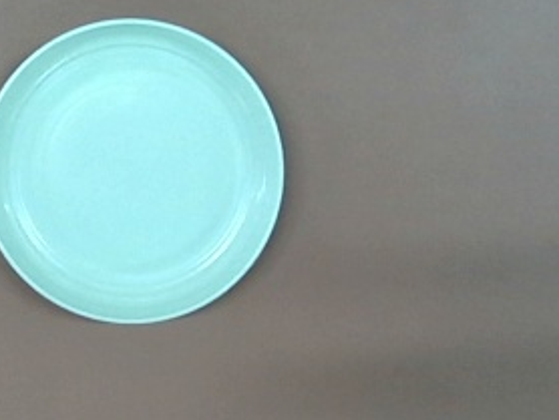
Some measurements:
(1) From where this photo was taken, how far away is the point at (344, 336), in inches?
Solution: 22.2 in
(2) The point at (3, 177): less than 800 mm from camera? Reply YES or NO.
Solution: YES
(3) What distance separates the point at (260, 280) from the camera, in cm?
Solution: 54.8 cm
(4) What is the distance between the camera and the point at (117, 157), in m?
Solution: 0.519 m
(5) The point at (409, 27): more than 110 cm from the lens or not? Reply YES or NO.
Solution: NO
